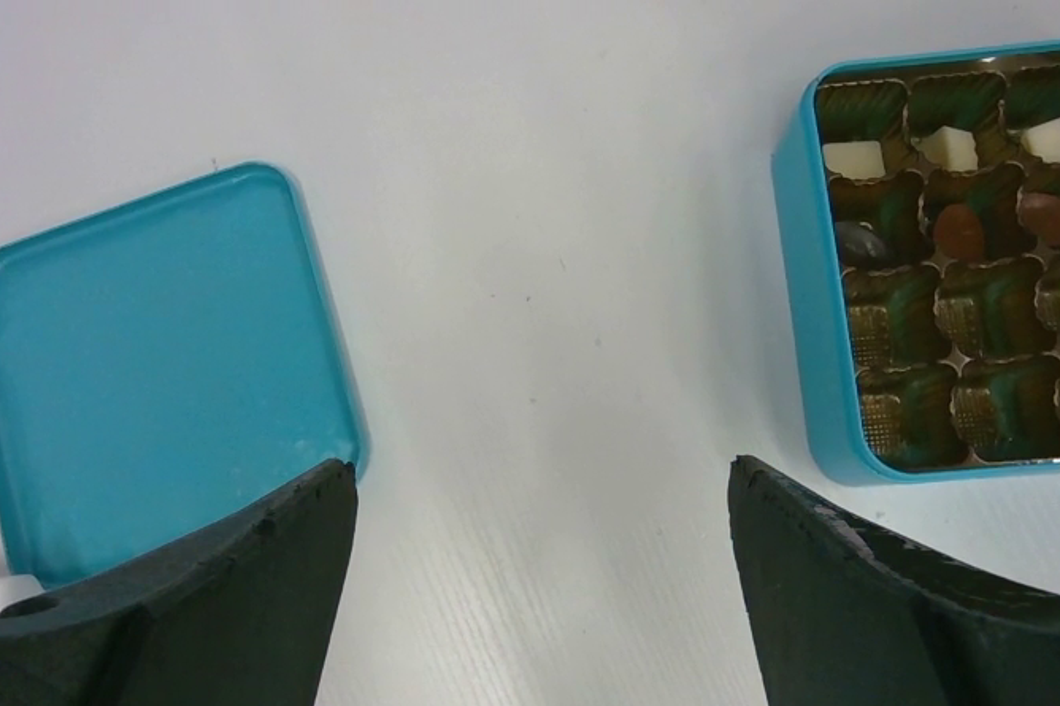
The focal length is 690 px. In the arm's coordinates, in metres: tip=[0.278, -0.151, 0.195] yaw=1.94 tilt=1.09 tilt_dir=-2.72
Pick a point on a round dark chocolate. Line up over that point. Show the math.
Round dark chocolate: at (1049, 214)
Where the gripper would land: (578, 500)
Error right in the image ≈ 0.211 m
Error up in the image ≈ 0.120 m
Image right, in the arm's axes = (cos(yaw), sin(yaw)) = (cos(1.94), sin(1.94)) = (-0.361, 0.933)
Image up, in the arm's axes = (-sin(yaw), cos(yaw)) = (-0.933, -0.361)
Move = error right · image right + error up · image up = 0.211 · (-0.361, 0.933) + 0.120 · (-0.933, -0.361) = (-0.188, 0.154) m
Target = tip + move = (0.278, -0.151) + (-0.188, 0.154) = (0.090, 0.003) m
Length of the move = √((-0.188)² + 0.154²) = 0.243 m
Lined up already (within 0.02 m)? 0.243 ≥ 0.02, so no
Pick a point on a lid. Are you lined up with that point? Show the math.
Lid: at (165, 397)
Where the gripper would land: (578, 500)
Error right in the image ≈ -0.213 m
Error up in the image ≈ 0.054 m
Image right, in the arm's axes = (cos(yaw), sin(yaw)) = (cos(1.94), sin(1.94)) = (-0.361, 0.933)
Image up, in the arm's axes = (-sin(yaw), cos(yaw)) = (-0.933, -0.361)
Move = error right · image right + error up · image up = -0.213 · (-0.361, 0.933) + 0.054 · (-0.933, -0.361) = (0.027, -0.218) m
Target = tip + move = (0.278, -0.151) + (0.027, -0.218) = (0.305, -0.369) m
Length of the move = √(0.027² + (-0.218)²) = 0.220 m
Lined up (within 0.02 m)? 0.220 ≥ 0.02, so no
